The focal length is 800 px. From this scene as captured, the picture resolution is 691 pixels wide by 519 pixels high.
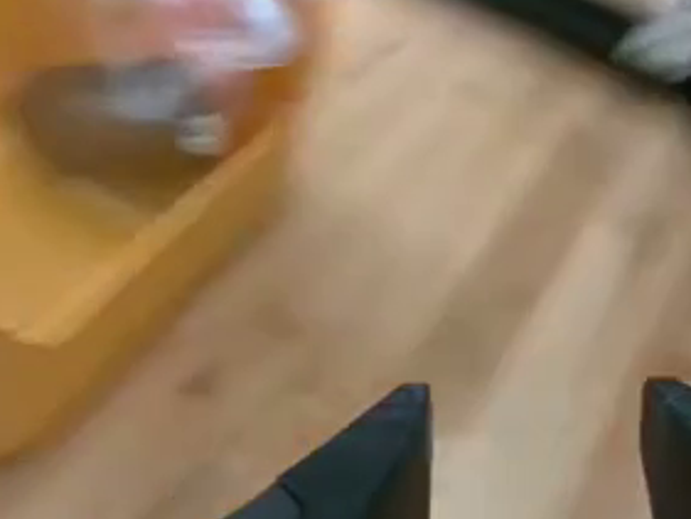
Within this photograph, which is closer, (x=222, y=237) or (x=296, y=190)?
(x=222, y=237)

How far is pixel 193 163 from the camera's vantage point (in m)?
0.395

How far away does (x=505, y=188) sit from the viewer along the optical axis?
47.0cm

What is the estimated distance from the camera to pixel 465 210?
45.7 cm

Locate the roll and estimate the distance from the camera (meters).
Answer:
(119, 111), 0.412 meters

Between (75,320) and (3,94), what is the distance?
20.5cm

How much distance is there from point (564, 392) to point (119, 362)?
206 millimetres

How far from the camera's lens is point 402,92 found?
0.519 metres

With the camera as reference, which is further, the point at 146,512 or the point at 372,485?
the point at 146,512

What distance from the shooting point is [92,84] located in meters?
0.431

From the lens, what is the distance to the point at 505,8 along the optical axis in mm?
588

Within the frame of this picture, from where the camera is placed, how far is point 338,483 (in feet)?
0.243

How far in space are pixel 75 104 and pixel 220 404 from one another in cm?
18.3

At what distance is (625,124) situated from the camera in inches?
20.38

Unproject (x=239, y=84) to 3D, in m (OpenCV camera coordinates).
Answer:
(-0.046, -0.078, 0.370)

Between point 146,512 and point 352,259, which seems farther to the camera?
point 352,259

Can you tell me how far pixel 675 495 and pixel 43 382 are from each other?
255 mm

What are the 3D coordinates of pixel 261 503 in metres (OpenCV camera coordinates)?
(-0.007, 0.022, 0.072)
